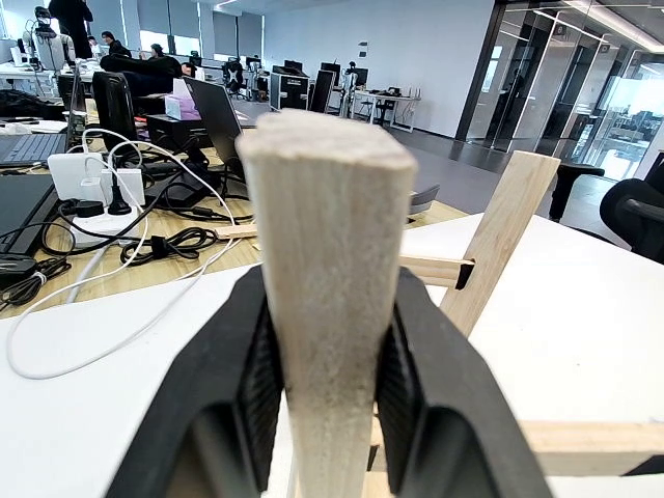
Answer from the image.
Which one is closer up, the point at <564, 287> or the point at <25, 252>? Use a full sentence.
Comparing the point at <564, 287> with the point at <25, 252>, the nearer to the camera is the point at <25, 252>.
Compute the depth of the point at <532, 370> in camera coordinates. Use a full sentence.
The camera sees the point at <532, 370> at a depth of 14.1 inches.
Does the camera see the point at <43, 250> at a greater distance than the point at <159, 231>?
no
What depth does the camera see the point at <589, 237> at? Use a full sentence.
Relative to the camera, the point at <589, 237> sits at a depth of 29.8 inches.
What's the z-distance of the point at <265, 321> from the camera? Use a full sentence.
The distance between the lens and the point at <265, 321> is 2.6 inches.
